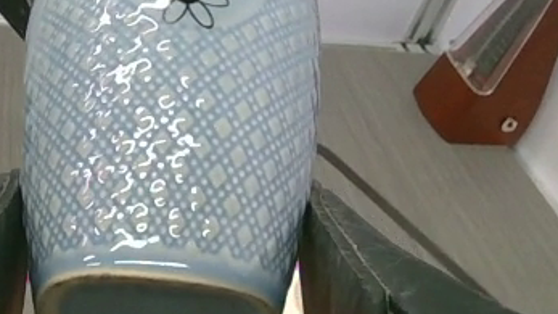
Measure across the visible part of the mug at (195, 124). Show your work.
Real size ~ 5.7 cm
Edge pixels: (25, 119), (316, 129)
Apparent size = sqrt((316 - 25)**2 + (129 - 119)**2) = 291 px
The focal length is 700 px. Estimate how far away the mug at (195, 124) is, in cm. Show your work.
Depth = focal length * real size / apparent size = 700 * 5.7 / 291 = 13.7 cm
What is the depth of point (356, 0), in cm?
92.3
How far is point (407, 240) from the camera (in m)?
0.64
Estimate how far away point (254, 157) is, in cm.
12.3
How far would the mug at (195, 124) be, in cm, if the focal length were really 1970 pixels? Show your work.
Depth = focal length * real size / apparent size = 1970 * 5.7 / 291 = 38.6 cm
